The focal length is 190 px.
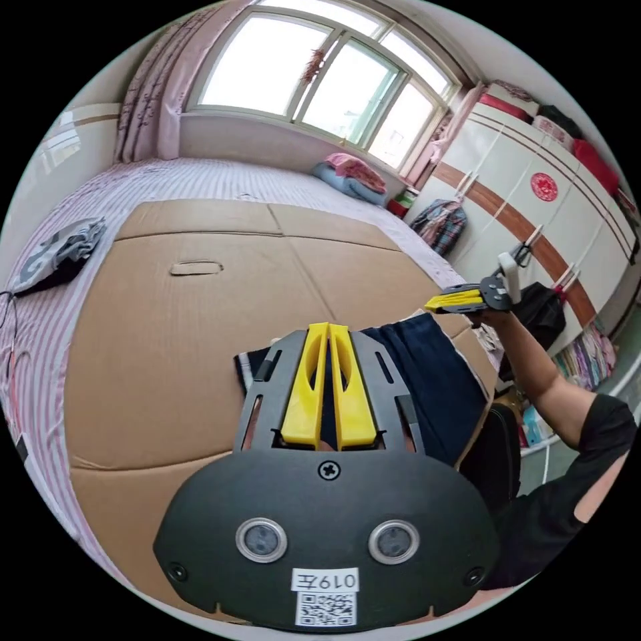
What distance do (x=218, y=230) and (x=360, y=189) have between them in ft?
8.377

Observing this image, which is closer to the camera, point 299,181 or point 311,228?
point 311,228

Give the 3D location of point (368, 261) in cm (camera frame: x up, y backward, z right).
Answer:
(38.3, -107.5, 27.5)

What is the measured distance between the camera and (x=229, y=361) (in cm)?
41.7

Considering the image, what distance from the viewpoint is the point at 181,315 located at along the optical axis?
1.407 feet

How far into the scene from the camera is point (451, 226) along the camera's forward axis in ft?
9.062

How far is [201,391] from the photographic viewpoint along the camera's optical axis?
347 millimetres

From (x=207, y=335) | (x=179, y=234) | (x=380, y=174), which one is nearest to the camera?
(x=207, y=335)

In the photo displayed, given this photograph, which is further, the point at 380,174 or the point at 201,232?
the point at 380,174

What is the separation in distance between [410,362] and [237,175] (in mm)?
2172

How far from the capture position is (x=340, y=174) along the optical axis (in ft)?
7.183

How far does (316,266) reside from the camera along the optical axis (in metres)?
0.820

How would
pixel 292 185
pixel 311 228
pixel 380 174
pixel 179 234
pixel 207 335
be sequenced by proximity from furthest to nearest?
pixel 380 174
pixel 292 185
pixel 311 228
pixel 179 234
pixel 207 335

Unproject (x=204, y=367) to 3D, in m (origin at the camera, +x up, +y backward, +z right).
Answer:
(-0.098, -0.381, -0.275)

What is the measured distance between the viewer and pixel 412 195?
139.17 inches

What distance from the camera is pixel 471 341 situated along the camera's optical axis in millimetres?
1023

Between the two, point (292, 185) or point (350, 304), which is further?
point (292, 185)

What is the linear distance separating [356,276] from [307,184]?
6.304 ft

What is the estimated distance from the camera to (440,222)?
112.19 inches

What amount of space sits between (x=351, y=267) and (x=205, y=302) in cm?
70.2

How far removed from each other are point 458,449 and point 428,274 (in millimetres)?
1318

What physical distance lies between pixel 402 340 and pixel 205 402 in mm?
645

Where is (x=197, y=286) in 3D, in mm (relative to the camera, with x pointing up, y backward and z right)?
(121, -507, -391)
